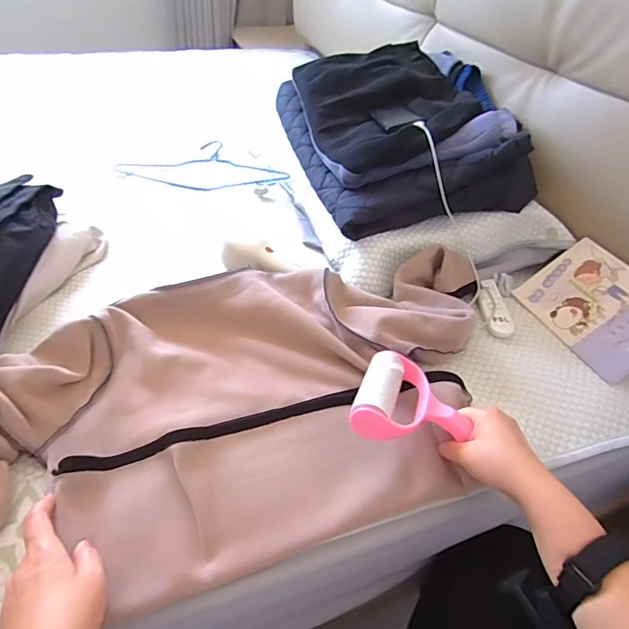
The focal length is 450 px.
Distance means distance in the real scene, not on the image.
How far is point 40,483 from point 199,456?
0.17 metres

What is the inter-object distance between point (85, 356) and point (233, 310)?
0.20 metres

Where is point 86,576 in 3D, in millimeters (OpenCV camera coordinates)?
(-177, 204, 343)

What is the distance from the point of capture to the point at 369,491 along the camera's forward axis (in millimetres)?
481

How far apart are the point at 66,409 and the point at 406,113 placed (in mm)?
723

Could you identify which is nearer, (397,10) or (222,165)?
(222,165)

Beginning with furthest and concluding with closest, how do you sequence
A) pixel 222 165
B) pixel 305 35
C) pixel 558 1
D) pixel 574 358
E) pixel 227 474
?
1. pixel 305 35
2. pixel 222 165
3. pixel 558 1
4. pixel 574 358
5. pixel 227 474

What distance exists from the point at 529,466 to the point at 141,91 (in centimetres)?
151.5

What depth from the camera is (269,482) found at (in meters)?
0.48

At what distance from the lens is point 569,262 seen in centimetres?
72.7

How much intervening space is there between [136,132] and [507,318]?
986 mm

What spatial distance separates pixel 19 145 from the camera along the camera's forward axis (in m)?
1.00

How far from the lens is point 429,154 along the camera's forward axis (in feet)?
2.26

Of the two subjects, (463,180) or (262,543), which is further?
(463,180)

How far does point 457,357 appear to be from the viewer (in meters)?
0.64

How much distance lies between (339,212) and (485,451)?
1.362 feet

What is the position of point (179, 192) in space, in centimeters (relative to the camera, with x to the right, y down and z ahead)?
(-28.1, -25.2, 93.7)

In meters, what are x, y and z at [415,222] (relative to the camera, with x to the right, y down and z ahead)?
(0.158, -0.143, 0.720)

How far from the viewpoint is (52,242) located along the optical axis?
699 mm

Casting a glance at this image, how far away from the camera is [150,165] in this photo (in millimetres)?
1006

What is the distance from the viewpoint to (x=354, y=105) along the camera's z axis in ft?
2.89

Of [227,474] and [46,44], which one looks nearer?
[227,474]

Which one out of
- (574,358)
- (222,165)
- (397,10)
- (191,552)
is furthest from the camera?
(397,10)
